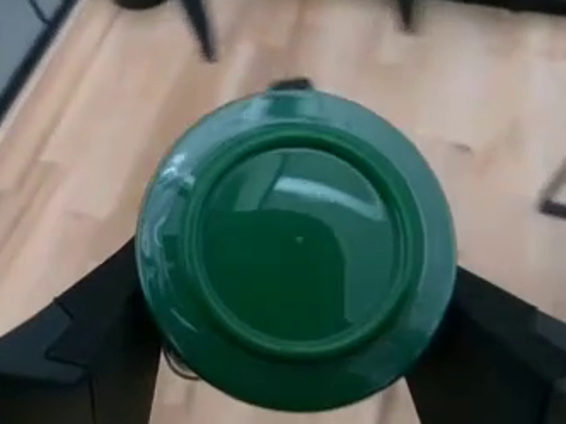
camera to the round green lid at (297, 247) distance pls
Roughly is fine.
8 centimeters
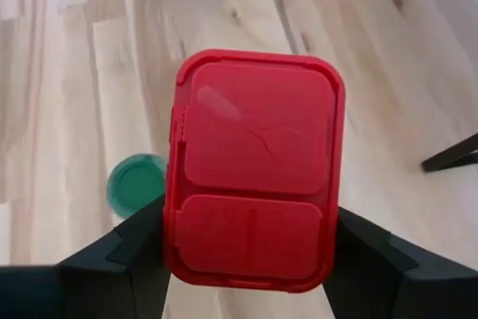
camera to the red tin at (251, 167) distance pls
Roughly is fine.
8 centimeters
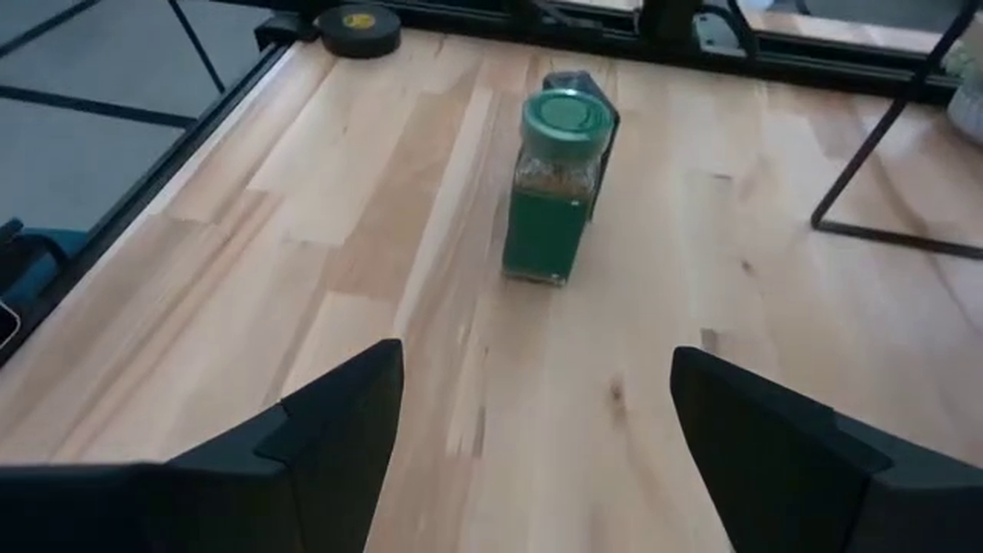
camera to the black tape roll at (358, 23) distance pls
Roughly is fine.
48 centimeters
